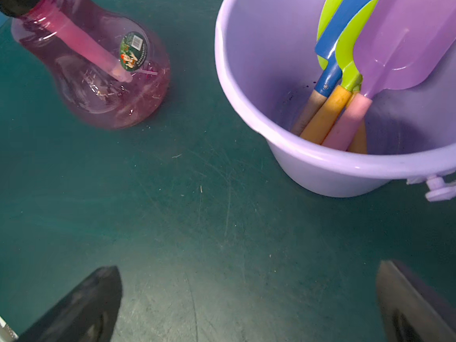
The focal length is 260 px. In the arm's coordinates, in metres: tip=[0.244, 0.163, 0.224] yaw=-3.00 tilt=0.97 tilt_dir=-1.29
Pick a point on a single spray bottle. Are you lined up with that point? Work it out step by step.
Single spray bottle: at (103, 75)
Spot straight below the gripper: (282, 290)
Error right in the picture: about -0.191 m
Error up in the picture: about 0.211 m
Picture right, in the arm's axes = (cos(yaw), sin(yaw)) = (cos(-3.00), sin(-3.00)) = (-0.990, -0.141)
Picture up, in the arm's axes = (-sin(yaw), cos(yaw)) = (0.141, -0.990)
Move = error right * picture right + error up * picture up = -0.191 * (-0.990, -0.141) + 0.211 * (0.141, -0.990) = (0.219, -0.182) m
Goal = tip + move = (0.244, 0.163) + (0.219, -0.182) = (0.463, -0.019) m
Distance to move = sqrt(0.219^2 + (-0.182)^2) = 0.285 m
Lined up (within 0.02 m)? 0.285 >= 0.02, so no
